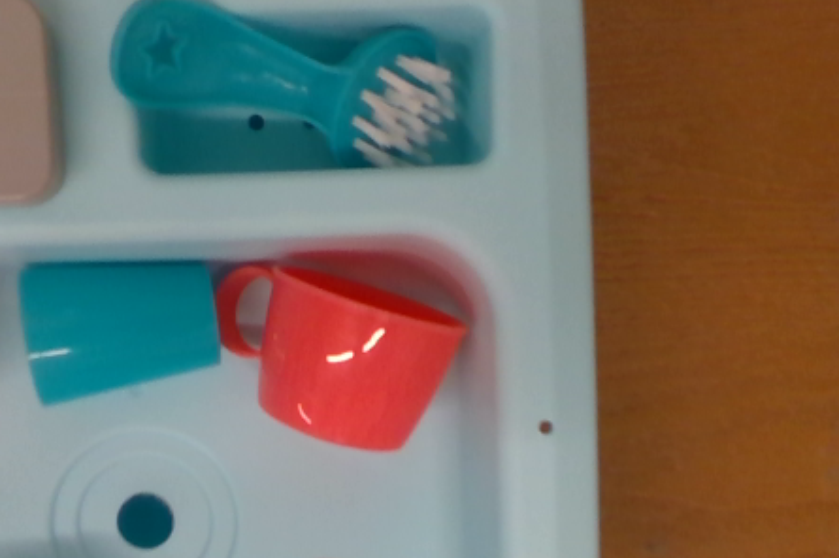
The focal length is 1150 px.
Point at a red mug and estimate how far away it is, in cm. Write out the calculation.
Position in the image: (355, 357)
Endpoints: (301, 431), (351, 282)
Apparent size = √((351 - 301)² + (431 - 282)²) = 157 px
Physical size ≈ 4.4 cm
Distance from the camera = focal length · physical size / apparent size = 1150 · 4.4 / 157 = 32.2 cm
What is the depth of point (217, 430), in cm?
36.2
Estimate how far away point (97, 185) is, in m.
0.29
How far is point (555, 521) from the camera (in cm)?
30.4
